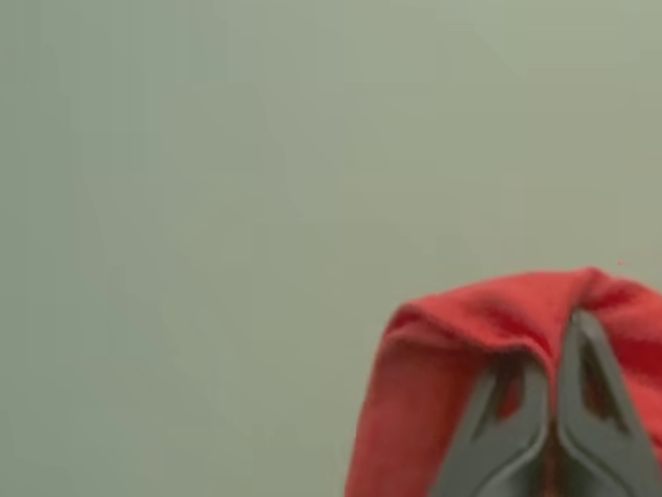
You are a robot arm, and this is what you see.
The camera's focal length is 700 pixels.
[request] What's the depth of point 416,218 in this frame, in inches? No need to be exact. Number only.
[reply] 19
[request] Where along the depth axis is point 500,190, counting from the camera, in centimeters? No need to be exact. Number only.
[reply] 47
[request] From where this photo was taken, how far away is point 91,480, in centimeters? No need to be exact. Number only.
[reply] 52
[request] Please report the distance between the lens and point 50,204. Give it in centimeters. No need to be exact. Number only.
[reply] 51
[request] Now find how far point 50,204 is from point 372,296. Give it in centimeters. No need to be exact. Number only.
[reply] 21
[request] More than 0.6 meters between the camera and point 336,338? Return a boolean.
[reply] false
